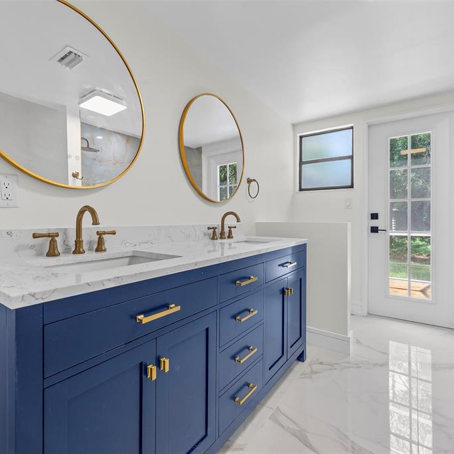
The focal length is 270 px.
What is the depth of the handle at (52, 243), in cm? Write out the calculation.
Opposite edges: (32, 234), (58, 234)
True span ≈ 10.2 cm
Span in the image = 58 - 32 = 26 px
Distance = focal length · true span / span in the image = 270 · 10.2 / 26 = 105.9 cm
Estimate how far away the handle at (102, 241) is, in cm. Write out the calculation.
Opposite edges: (104, 230), (104, 251)
True span ≈ 9.5 cm
Span in the image = 251 - 230 = 21 px
Distance = focal length · true span / span in the image = 270 · 9.5 / 21 = 122.1 cm
